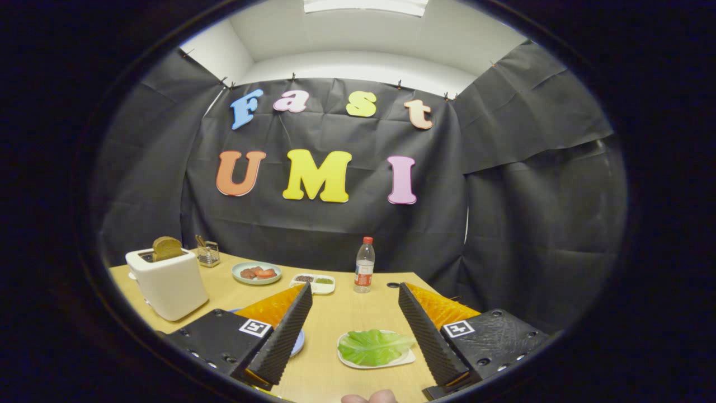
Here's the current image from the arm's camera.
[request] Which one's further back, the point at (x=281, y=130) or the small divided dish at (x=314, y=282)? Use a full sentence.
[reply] Seen from the camera, of the point at (x=281, y=130) and the small divided dish at (x=314, y=282) the further one is the point at (x=281, y=130).
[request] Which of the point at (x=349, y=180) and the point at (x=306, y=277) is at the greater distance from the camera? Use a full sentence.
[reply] Looking at the point at (x=349, y=180) and the point at (x=306, y=277), the one further back is the point at (x=349, y=180).
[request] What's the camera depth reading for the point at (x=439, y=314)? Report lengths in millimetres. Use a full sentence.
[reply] The z-distance from the camera to the point at (x=439, y=314) is 84 millimetres.
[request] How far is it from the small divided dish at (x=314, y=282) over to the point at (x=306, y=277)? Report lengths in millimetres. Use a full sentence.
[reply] The distance of the small divided dish at (x=314, y=282) from the point at (x=306, y=277) is about 54 millimetres.
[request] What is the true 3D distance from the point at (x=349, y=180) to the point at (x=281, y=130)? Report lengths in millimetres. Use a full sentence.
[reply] The vector from the point at (x=349, y=180) to the point at (x=281, y=130) has a length of 560 millimetres.
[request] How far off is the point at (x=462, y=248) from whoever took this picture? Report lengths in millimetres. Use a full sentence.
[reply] In this image, the depth of the point at (x=462, y=248) is roughly 911 millimetres.
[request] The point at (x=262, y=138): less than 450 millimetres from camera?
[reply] No.
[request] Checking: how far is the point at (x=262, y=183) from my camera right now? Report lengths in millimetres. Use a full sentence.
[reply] The range from the camera to the point at (x=262, y=183) is 876 millimetres.
